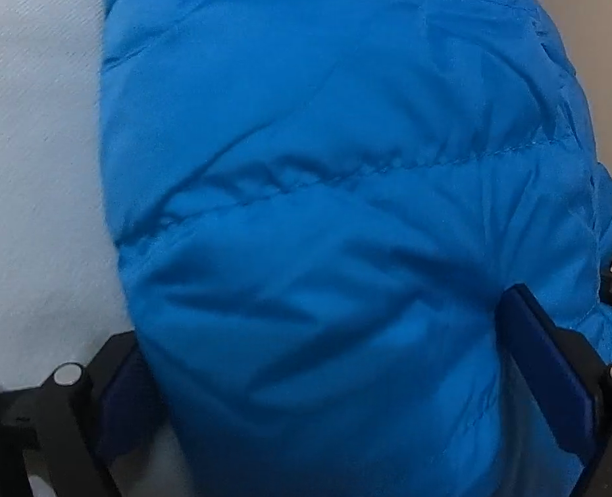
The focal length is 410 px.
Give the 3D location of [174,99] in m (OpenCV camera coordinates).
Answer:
(-0.028, -0.030, 0.078)

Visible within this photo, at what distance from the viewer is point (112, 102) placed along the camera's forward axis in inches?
3.28

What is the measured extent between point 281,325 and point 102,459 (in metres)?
0.045

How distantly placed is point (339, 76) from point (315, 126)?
13 mm

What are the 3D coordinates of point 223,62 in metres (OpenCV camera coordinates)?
(-0.018, -0.038, 0.078)

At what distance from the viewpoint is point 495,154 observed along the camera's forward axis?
0.101 m

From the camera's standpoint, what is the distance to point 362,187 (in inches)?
3.34

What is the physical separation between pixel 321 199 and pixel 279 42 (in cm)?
3.5

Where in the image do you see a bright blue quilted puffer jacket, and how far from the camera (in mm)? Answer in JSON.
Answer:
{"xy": [344, 120], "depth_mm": 82}

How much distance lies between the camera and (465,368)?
0.096m

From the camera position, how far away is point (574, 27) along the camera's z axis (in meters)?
0.555

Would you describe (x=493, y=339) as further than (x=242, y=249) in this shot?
Yes

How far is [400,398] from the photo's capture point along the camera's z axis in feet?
0.288

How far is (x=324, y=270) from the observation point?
0.261 feet

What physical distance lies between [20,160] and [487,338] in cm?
13.2

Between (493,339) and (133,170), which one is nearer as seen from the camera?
(133,170)

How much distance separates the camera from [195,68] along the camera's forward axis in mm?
78
